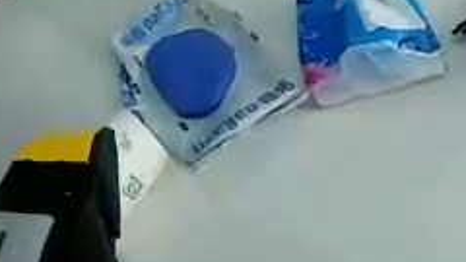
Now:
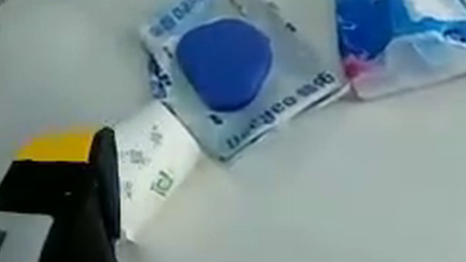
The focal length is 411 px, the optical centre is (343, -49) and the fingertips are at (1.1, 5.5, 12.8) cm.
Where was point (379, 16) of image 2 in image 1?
[337, 25]
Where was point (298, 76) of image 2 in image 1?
[260, 84]
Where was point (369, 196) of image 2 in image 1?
[327, 199]
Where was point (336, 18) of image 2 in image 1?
[298, 27]
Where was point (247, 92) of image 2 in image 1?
[213, 99]
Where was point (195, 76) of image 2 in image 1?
[163, 84]
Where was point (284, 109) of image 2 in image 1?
[246, 116]
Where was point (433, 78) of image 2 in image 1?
[388, 85]
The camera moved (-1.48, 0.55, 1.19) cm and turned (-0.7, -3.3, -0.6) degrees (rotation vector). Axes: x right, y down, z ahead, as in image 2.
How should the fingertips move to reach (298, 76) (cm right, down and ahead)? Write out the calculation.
Same point in image 1: (260, 84)
Lens distortion: too large to triangulate
Depth by eye ≈ 31.3 cm
Right of the camera ≈ -3.6 cm
Down from the camera ≈ 9.9 cm
From the fingertips = (right, down, depth) − fingertips = (-3.6, 9.9, 31.3) − (1.1, 5.5, 12.8) = (-4.7, 4.4, 18.5) cm
Between the fingers? no
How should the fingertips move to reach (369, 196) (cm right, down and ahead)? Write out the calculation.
Same point in image 1: (327, 199)
Lens distortion: too large to triangulate
Depth by eye ≈ 22.2 cm
Right of the camera ≈ 1.6 cm
Down from the camera ≈ 15.3 cm
From the fingertips = (right, down, depth) − fingertips = (1.6, 15.3, 22.2) − (1.1, 5.5, 12.8) = (0.5, 9.8, 9.4) cm
Between the fingers? no
